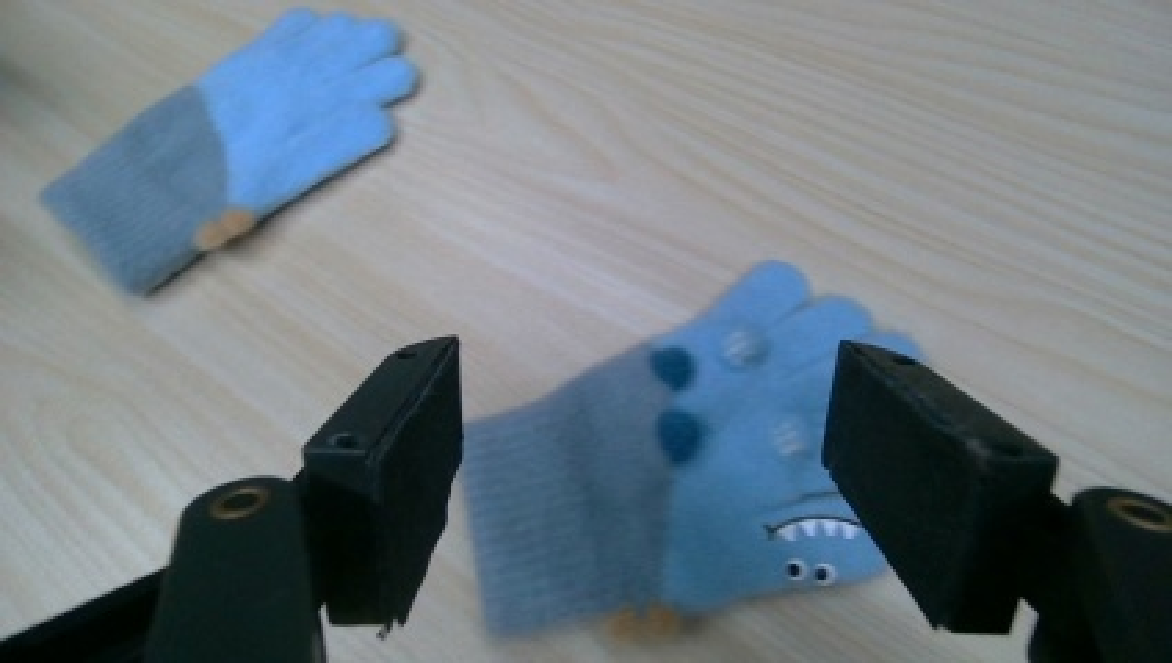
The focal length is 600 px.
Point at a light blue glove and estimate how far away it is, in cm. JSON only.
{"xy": [277, 117], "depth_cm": 22.0}
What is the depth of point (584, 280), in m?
0.195
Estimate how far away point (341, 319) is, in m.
0.196
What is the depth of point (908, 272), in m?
0.188
